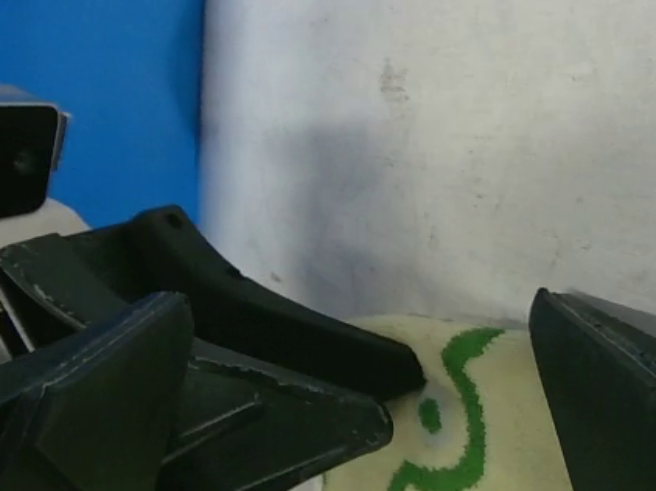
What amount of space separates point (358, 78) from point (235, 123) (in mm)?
140

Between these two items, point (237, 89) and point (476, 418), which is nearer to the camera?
point (476, 418)

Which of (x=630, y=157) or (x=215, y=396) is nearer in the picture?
(x=630, y=157)

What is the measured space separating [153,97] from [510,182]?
0.283 metres

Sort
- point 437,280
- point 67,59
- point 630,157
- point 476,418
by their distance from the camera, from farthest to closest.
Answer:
1. point 67,59
2. point 437,280
3. point 476,418
4. point 630,157

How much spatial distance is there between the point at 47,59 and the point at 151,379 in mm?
277

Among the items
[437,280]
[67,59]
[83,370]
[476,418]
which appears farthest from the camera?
[67,59]

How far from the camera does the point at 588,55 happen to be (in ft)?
0.452

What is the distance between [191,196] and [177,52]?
0.094 meters

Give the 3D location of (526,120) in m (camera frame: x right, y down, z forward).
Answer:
(0.052, -0.033, 0.156)

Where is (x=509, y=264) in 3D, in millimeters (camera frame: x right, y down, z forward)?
(49, 5, 164)

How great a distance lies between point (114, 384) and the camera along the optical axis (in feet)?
0.345

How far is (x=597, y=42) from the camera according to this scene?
0.444 feet

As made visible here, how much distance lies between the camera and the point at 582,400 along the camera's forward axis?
0.115 metres

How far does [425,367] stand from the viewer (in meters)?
0.192

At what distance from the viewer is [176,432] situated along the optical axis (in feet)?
0.575

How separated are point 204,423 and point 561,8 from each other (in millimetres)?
145

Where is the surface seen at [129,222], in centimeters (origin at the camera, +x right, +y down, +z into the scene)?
(-7.5, -0.9, 23.7)

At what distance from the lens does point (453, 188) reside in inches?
7.23

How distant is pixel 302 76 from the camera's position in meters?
0.275

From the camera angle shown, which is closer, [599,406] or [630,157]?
[599,406]

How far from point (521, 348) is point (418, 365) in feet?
0.144

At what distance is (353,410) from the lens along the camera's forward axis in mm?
171
